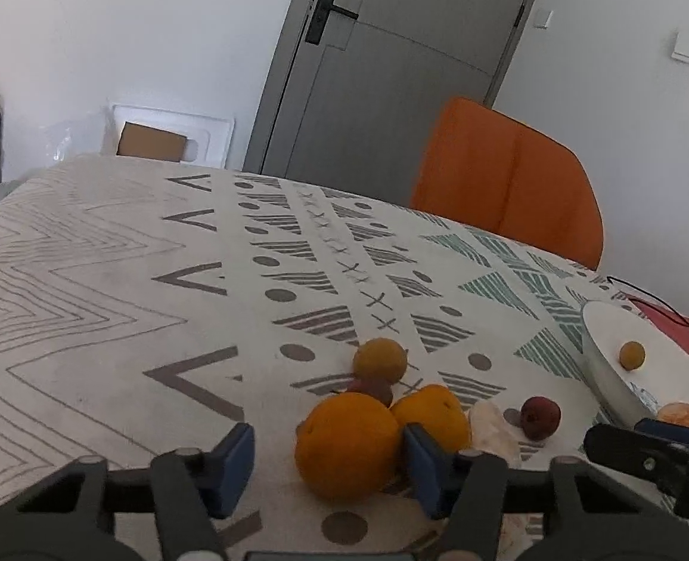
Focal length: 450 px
Operator: Which sits further from the lens, the point at 139,246 or the point at 245,139?
Robot: The point at 245,139.
Operator: I want to know how far the point at 671,155 is from the camera.
Robot: 899 millimetres.
Operator: what is distance of the point at 77,210 to the camera
Robot: 279 millimetres.
Operator: Say the depth of the point at 612,141.
Robot: 1099 millimetres.
Operator: Find the distance between the point at 681,487 and the camera.
Robot: 116 millimetres.
